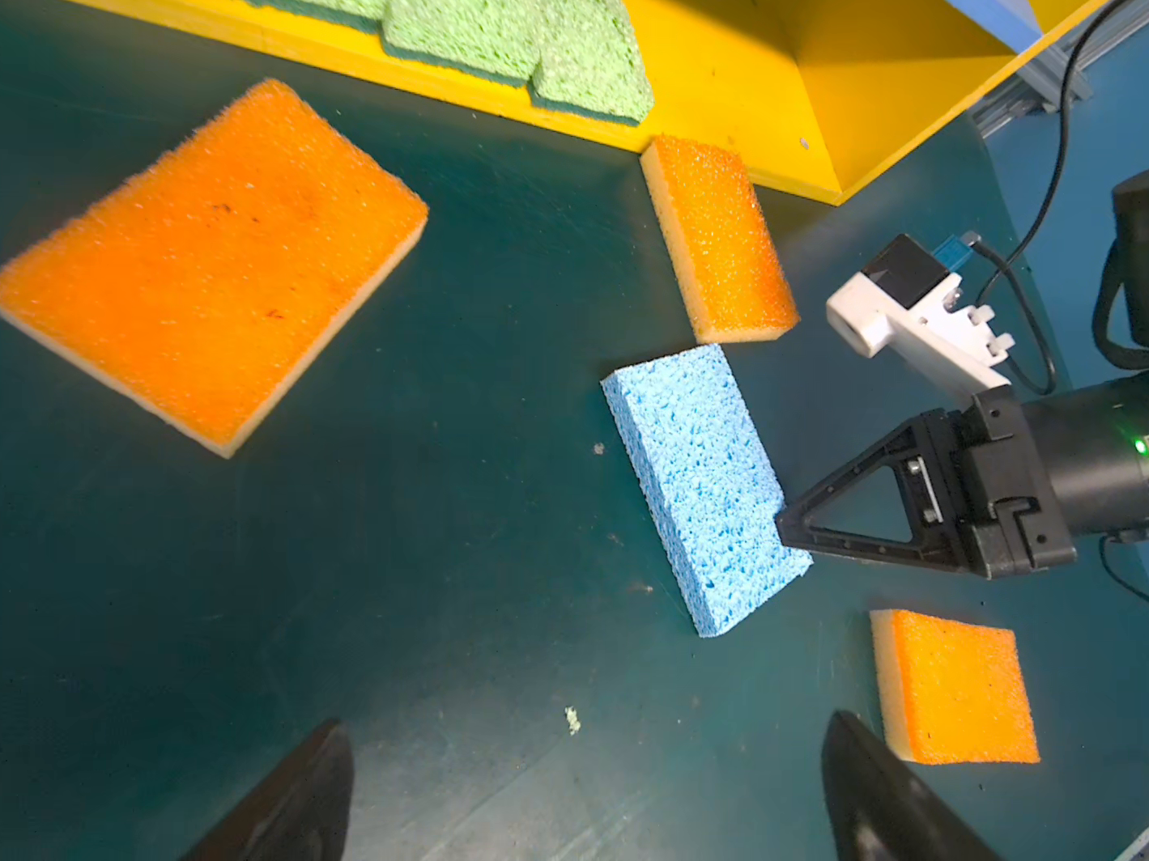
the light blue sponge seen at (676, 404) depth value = 26.0 centimetres.
